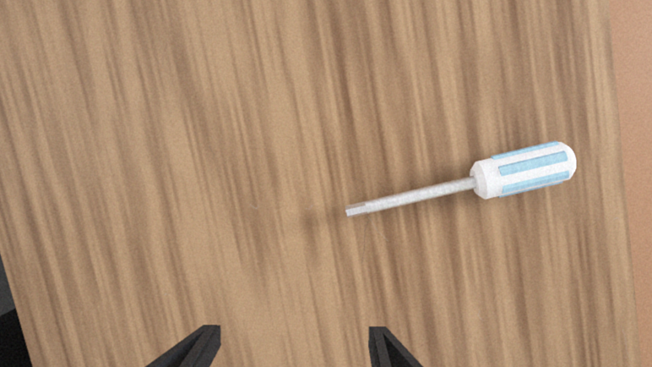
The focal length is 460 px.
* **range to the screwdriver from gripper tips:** 12.9 centimetres
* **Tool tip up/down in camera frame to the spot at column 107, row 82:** up
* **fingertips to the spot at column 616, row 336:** 20.1 centimetres
